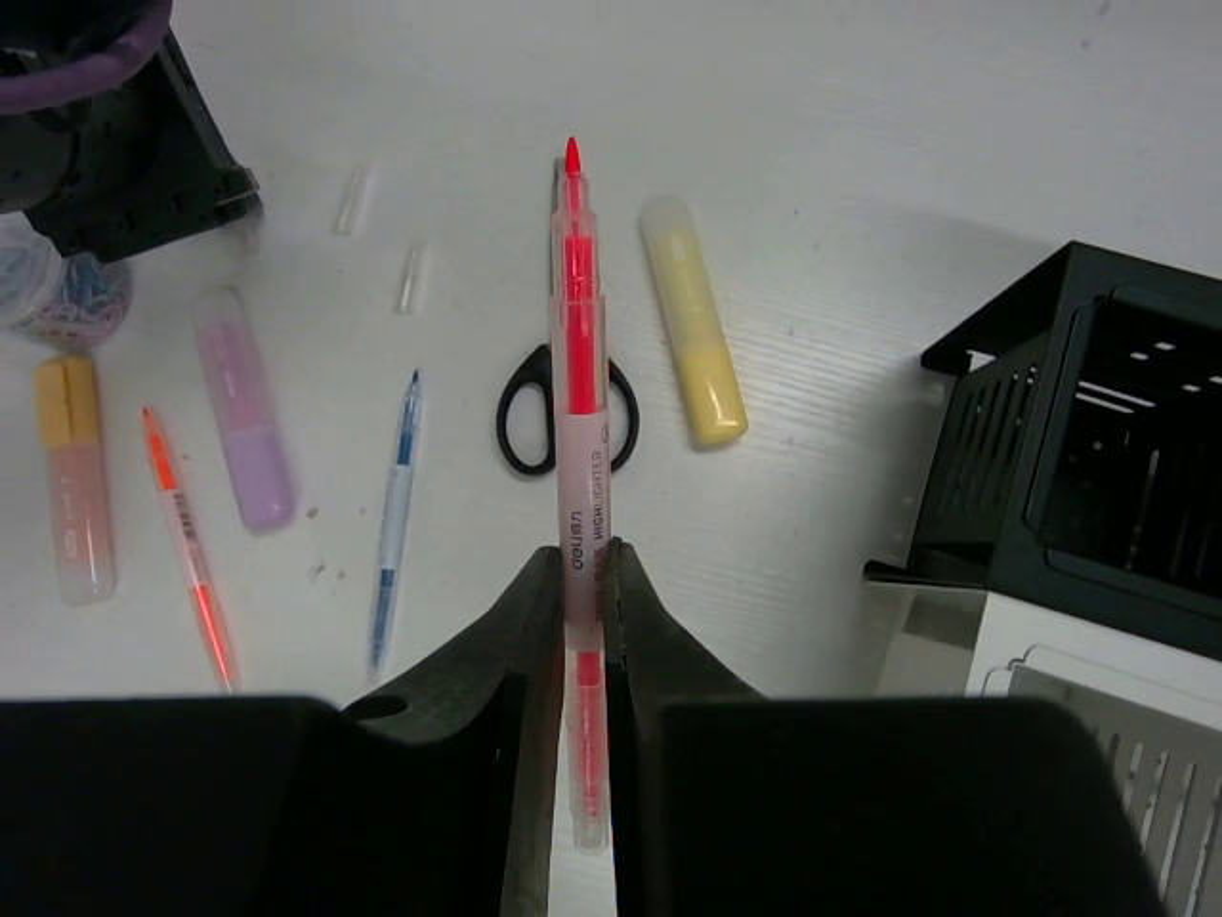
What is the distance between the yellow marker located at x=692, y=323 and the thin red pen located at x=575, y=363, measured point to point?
22.3cm
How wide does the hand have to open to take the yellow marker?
2.5cm
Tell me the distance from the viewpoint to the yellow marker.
34.2cm
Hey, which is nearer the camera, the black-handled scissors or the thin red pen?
The thin red pen
